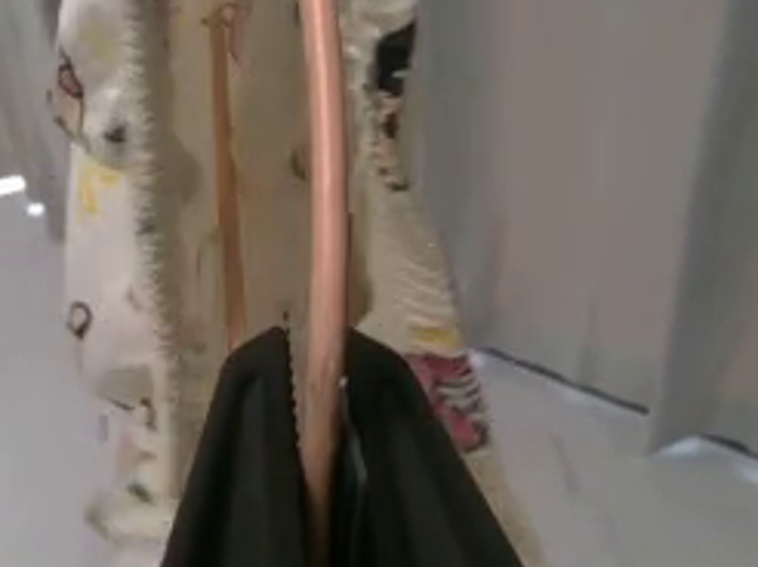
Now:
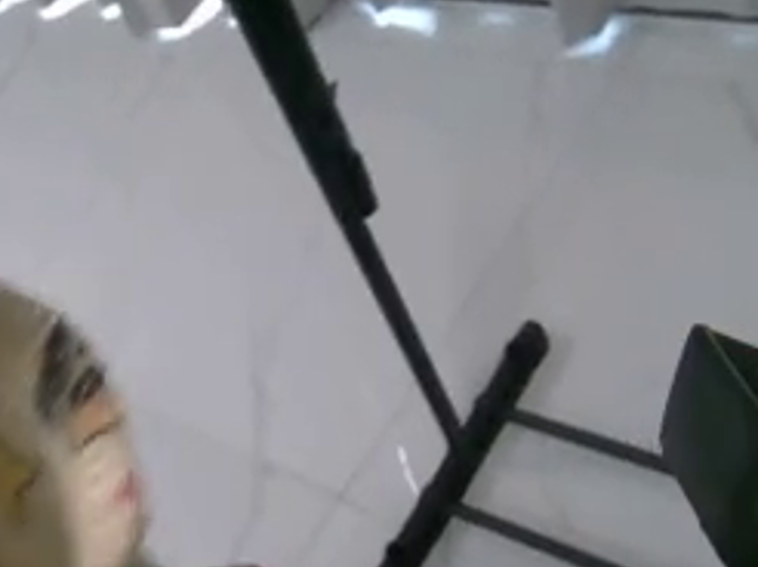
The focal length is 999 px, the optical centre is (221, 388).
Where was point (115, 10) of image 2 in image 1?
[39, 208]
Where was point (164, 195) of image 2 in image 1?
[38, 394]
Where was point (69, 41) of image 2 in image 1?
out of view
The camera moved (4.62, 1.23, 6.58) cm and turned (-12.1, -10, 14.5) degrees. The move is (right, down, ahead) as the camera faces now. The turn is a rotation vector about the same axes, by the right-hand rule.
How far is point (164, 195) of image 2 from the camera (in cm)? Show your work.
In image 1: (38, 394)
Lens distortion: small
Corrected for the turn = (38, 394) rotated by (12.1, 10, -14.5) degrees = (192, 208)
Parallax in x = 192 - 164 = 28 px
Pixels from centre = 192 - 221 = -29 px
Depth = (focal length * move right - pixels from centre * move ahead) / parallax = (999 * 4.62 - (-29) * 6.58) / 28 = (4615.38 - (-190.82)) / 28 = 4806.2 / 28 = 171.7 cm
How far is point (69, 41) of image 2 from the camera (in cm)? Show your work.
In image 1: out of view, so can't triangulate
Depth: about 214.1 cm
